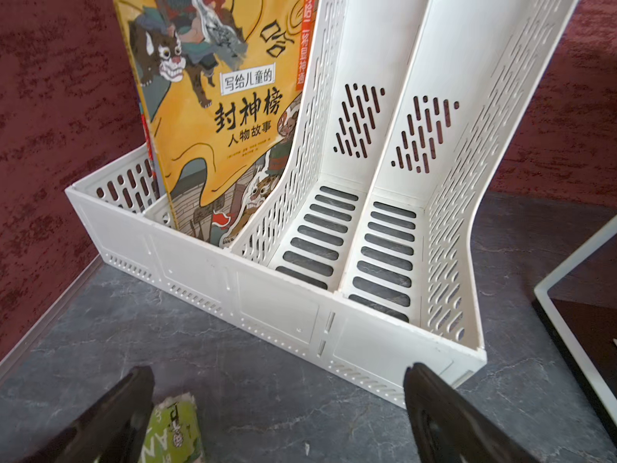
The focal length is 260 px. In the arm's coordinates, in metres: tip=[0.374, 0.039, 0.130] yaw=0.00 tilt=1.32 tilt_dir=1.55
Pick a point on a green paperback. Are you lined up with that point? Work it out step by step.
Green paperback: pixel (176, 428)
Spot straight below the gripper: (268, 456)
Offset right in the picture ≈ -0.058 m
Offset up in the picture ≈ 0.007 m
Picture right, in the arm's axes = (cos(yaw), sin(yaw)) = (cos(0.00), sin(0.00)) = (1.000, 0.000)
Picture up, in the arm's axes = (-sin(yaw), cos(yaw)) = (0.000, 1.000)
Move = offset right * picture right + offset up * picture up = -0.058 * (1.000, 0.000) + 0.007 * (0.000, 1.000) = (-0.058, 0.007) m
Goal = tip + move = (0.374, 0.039) + (-0.058, 0.007) = (0.316, 0.046) m
Length of the move = sqrt((-0.058)^2 + 0.007^2) = 0.058 m
Lined up (within 0.02 m)? 0.058 >= 0.02, so no
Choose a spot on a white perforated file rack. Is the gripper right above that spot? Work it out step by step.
White perforated file rack: pixel (312, 300)
Spot straight below the gripper: (268, 456)
Offset right in the picture ≈ 0.024 m
Offset up in the picture ≈ 0.060 m
Picture right, in the arm's axes = (cos(yaw), sin(yaw)) = (cos(0.00), sin(0.00)) = (1.000, 0.000)
Picture up, in the arm's axes = (-sin(yaw), cos(yaw)) = (0.000, 1.000)
Move = offset right * picture right + offset up * picture up = 0.024 * (1.000, 0.000) + 0.060 * (0.000, 1.000) = (0.024, 0.060) m
Goal = tip + move = (0.374, 0.039) + (0.024, 0.060) = (0.398, 0.099) m
Length of the move = sqrt(0.024^2 + 0.060^2) = 0.065 m
Lined up (within 0.02 m)? 0.065 >= 0.02, so no
